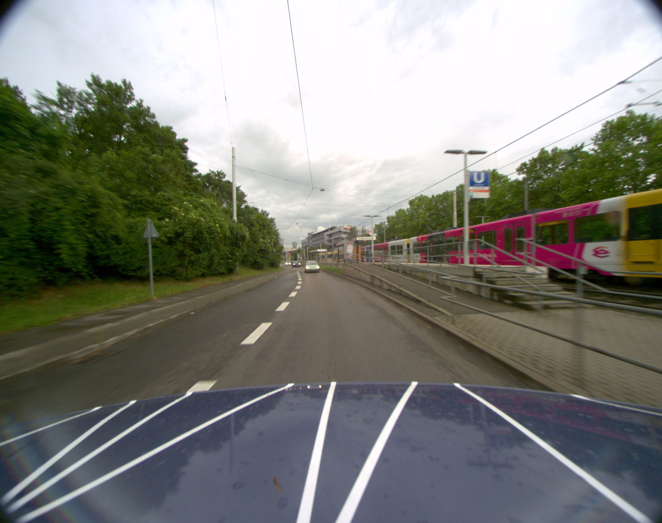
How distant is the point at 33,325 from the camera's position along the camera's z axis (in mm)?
5898

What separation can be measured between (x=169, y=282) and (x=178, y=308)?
566 cm

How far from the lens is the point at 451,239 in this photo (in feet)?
72.6

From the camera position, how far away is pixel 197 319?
747 centimetres

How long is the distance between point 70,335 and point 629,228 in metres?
17.4

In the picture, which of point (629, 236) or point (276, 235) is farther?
point (276, 235)

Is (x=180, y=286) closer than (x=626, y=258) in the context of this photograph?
No

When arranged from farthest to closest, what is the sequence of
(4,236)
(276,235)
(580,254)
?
(276,235)
(580,254)
(4,236)

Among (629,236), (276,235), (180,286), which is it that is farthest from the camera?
(276,235)

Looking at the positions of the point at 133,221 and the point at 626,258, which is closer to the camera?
the point at 626,258

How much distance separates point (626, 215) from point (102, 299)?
62.6 feet

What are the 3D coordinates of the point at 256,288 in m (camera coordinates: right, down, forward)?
(-4.84, 1.74, 15.62)

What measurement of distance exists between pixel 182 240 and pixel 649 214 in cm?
1849

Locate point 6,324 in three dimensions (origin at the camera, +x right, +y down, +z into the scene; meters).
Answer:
(-7.63, 1.48, 5.75)

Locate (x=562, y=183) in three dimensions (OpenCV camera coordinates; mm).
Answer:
(28048, -9467, 28725)

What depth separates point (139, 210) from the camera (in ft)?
41.1

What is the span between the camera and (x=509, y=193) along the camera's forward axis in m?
40.9

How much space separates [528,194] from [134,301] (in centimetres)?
4394

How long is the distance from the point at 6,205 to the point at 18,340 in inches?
128

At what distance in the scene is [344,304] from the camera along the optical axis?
8943 millimetres

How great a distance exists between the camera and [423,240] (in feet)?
74.5

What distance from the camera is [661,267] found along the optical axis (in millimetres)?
7816

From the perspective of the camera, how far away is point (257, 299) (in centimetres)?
1101
